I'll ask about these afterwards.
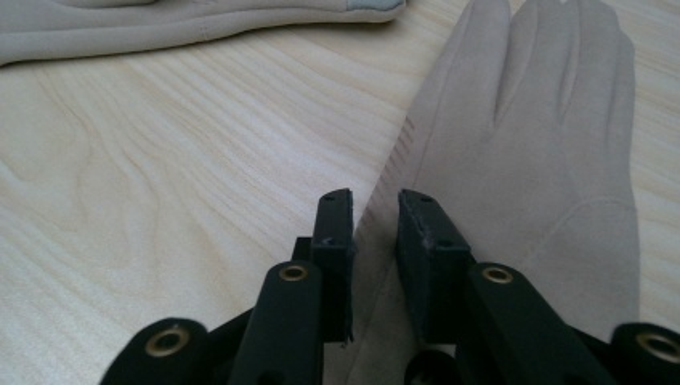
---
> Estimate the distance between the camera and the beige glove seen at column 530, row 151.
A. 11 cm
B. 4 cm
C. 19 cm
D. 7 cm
A. 11 cm
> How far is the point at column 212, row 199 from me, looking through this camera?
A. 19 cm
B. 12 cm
B. 12 cm
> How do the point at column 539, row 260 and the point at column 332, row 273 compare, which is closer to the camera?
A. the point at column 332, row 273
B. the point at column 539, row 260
A. the point at column 332, row 273
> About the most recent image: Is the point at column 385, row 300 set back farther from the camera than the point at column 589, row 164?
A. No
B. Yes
A. No
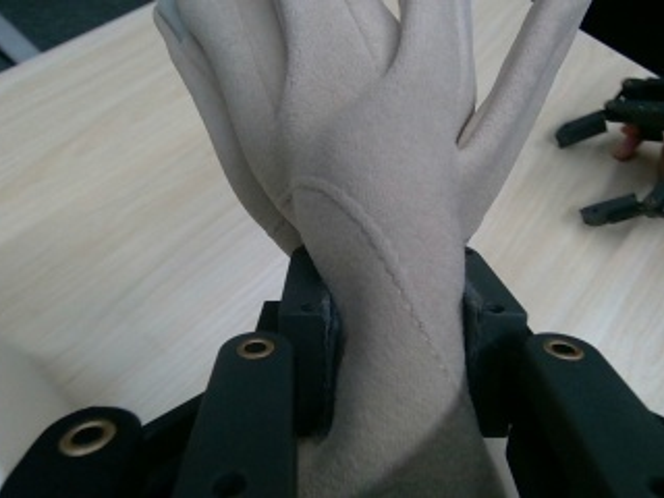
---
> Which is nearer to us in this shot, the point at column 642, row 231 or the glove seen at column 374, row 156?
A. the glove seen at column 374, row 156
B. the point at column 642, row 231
A. the glove seen at column 374, row 156
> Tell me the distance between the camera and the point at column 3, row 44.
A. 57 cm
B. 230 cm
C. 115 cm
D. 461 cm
C. 115 cm
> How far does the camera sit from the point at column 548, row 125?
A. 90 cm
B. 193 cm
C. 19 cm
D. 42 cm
D. 42 cm
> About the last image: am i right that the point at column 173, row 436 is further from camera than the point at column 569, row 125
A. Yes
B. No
B. No
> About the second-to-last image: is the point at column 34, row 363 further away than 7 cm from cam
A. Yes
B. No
A. Yes
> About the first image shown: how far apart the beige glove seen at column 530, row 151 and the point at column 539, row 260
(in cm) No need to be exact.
4 cm.
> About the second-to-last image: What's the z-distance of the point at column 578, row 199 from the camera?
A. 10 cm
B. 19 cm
A. 10 cm
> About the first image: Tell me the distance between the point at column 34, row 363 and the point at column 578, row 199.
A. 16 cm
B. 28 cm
A. 16 cm
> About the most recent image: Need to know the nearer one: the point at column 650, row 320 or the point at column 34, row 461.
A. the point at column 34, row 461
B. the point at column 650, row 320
A. the point at column 34, row 461
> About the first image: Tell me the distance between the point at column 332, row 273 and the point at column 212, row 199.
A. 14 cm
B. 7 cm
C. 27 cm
B. 7 cm
